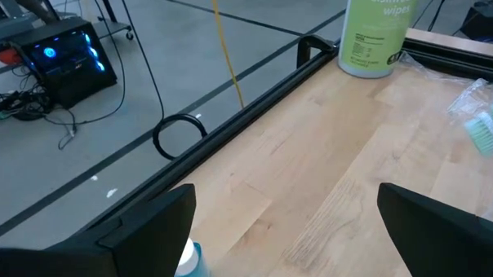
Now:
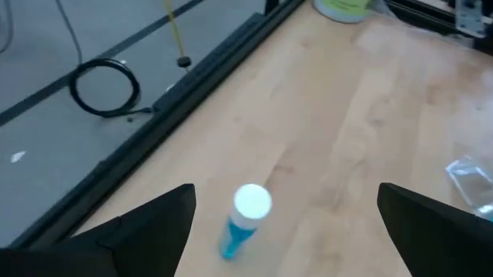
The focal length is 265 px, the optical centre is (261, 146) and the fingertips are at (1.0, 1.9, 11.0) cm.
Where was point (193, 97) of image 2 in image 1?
[203, 149]
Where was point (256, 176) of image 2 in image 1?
[236, 228]
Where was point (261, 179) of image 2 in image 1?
[240, 232]
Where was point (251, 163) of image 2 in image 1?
[235, 215]
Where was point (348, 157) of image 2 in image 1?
[335, 216]
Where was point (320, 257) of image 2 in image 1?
out of view
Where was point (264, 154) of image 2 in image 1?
[249, 208]
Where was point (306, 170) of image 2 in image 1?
[286, 227]
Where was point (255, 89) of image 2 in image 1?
[259, 146]
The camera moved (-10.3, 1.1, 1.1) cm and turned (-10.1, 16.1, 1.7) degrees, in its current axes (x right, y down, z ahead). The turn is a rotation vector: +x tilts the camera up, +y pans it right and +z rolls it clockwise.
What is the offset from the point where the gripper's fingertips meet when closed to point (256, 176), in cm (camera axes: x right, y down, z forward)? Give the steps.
In image 1: (236, 228)
Lens distortion: small
Corrected for the turn = (236, 228) rotated by (10.1, -16.1, -1.7) degrees = (161, 184)
Parallax in x = 161 − 256 = -95 px
Pixels from centre = 161 − 261 = -100 px
Depth = (focal length × move right − pixels from centre × move ahead) / parallax = (265 × (-10.3) − (-100) × 1.1) / (-95) = (-2729.5 − (-110)) / (-95) = -2619.5 / (-95) = 27.6 cm
Right of the camera = (x − centre x) × depth / focal length = (256 − 261) × 27.6 / 265 = -0.5 cm
Down from the camera = (y − centre y) × depth / focal length = (176 − 146) × 27.6 / 265 = 3.1 cm
Offset = (right, down, depth) − fingertips = (-0.5, 3.1, 27.6) − (1.0, 1.9, 11.0) = (-1.5, 1.2, 16.6) cm
Would the fingertips close on that exact spot? no
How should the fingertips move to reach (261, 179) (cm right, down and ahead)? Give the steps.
In image 1: (240, 232)
Lens distortion: small
Corrected for the turn = (240, 232) rotated by (10.1, -16.1, -1.7) degrees = (166, 188)
Parallax in x = 166 − 261 = -95 px
Pixels from centre = 166 − 261 = -95 px
Depth = (focal length × move right − pixels from centre × move ahead) / parallax = (265 × (-10.3) − (-95) × 1.1) / (-95) = (-2729.5 − (-104.5)) / (-95) = -2625 / (-95) = 27.6 cm
Right of the camera = (x − centre x) × depth / focal length = (261 − 261) × 27.6 / 265 = 0.0 cm
Down from the camera = (y − centre y) × depth / focal length = (179 − 146) × 27.6 / 265 = 3.4 cm
Offset = (right, down, depth) − fingertips = (0.0, 3.4, 27.6) − (1.0, 1.9, 11.0) = (-1.0, 1.5, 16.6) cm
Would the fingertips close on that exact spot? no
